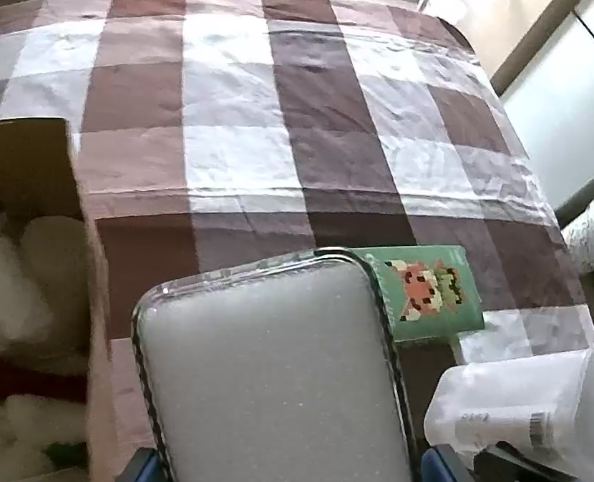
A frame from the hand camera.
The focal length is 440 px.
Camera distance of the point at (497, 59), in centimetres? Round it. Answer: 164
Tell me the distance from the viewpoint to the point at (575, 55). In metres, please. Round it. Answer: 1.29
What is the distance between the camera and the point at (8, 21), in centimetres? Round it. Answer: 47
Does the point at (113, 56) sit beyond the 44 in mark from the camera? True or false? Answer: false
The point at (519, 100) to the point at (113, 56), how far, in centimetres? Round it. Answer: 165
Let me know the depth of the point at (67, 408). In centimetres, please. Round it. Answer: 23
